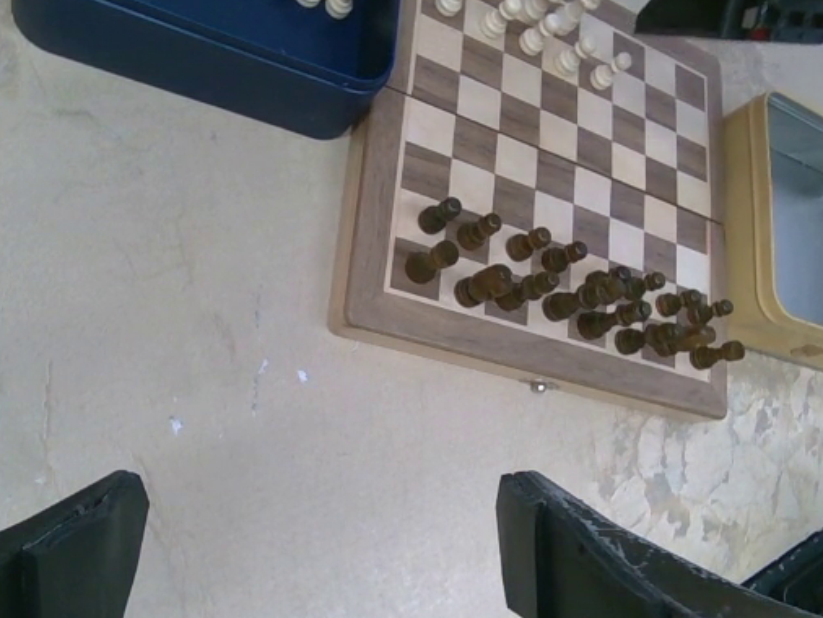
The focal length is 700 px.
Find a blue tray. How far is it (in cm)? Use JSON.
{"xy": [205, 33], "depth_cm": 32.4}
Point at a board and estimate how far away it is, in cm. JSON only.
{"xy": [487, 130], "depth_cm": 42.5}
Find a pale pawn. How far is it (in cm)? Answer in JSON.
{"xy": [496, 20], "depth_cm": 44.0}
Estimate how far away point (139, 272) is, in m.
0.34
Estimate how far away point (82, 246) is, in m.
0.34
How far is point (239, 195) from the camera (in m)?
0.38
